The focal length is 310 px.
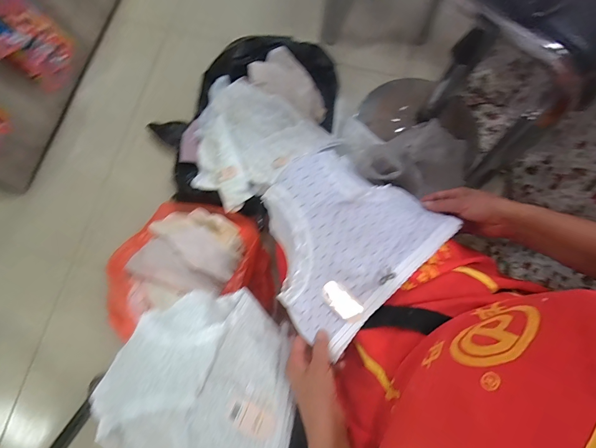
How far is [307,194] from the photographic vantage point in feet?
1.371

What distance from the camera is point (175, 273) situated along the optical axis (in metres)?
0.741

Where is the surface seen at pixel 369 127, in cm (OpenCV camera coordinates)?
(22.0, -29.9, 95.9)

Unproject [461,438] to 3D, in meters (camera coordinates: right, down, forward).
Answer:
(0.116, 0.152, 0.220)

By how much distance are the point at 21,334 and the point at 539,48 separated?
1.307m

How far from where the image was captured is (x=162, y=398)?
14.37 inches

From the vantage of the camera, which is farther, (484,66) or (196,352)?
(484,66)

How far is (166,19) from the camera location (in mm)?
1051

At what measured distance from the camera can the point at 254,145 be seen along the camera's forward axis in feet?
2.678

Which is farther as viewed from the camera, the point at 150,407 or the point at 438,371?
the point at 150,407

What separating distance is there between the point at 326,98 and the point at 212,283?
24.08 inches

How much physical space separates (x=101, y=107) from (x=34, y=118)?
201mm

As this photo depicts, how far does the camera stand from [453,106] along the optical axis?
97.6cm

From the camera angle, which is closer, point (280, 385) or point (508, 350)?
point (508, 350)

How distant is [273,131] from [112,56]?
71.1 cm

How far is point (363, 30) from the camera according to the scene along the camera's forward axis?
1064 millimetres

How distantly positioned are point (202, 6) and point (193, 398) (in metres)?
1.147

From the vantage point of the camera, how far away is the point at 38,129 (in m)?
0.926

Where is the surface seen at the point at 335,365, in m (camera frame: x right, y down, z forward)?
(0.051, 0.192, 0.422)

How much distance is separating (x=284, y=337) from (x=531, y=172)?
0.732 meters

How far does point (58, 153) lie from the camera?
99.6 centimetres

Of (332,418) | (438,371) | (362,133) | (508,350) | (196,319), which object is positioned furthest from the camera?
(362,133)

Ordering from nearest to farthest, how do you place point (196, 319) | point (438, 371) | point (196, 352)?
point (438, 371) → point (196, 352) → point (196, 319)
